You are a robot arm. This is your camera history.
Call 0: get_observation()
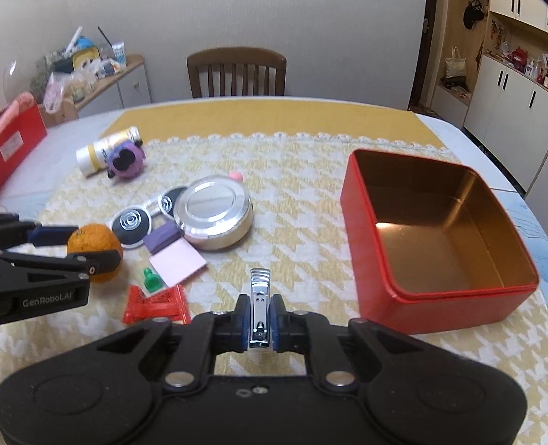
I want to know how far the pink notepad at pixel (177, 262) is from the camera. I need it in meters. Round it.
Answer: Roughly 0.24 meters from the viewpoint.
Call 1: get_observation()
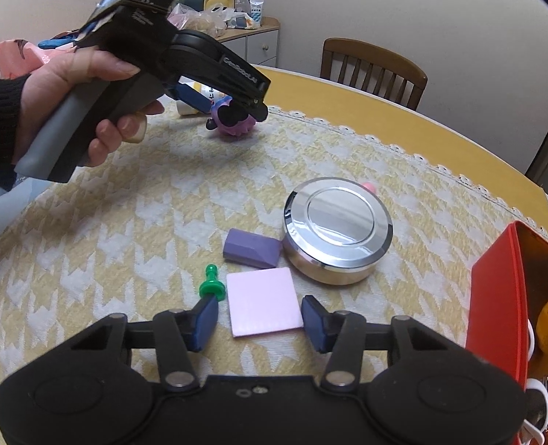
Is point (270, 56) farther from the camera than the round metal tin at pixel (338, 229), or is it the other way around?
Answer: Point (270, 56) is further.
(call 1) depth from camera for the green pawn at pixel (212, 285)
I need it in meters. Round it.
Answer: The camera is 0.16 meters from the green pawn at pixel (212, 285).
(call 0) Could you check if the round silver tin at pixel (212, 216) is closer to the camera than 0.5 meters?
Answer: Yes.
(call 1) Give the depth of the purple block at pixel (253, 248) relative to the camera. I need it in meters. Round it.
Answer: Estimated at 0.18 meters.
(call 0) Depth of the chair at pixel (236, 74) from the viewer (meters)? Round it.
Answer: About 1.06 meters.
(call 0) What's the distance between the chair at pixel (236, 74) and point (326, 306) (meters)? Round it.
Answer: Looks like 1.12 meters.
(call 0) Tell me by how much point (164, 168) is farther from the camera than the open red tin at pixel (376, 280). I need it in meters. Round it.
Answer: Around 0.18 meters deeper.
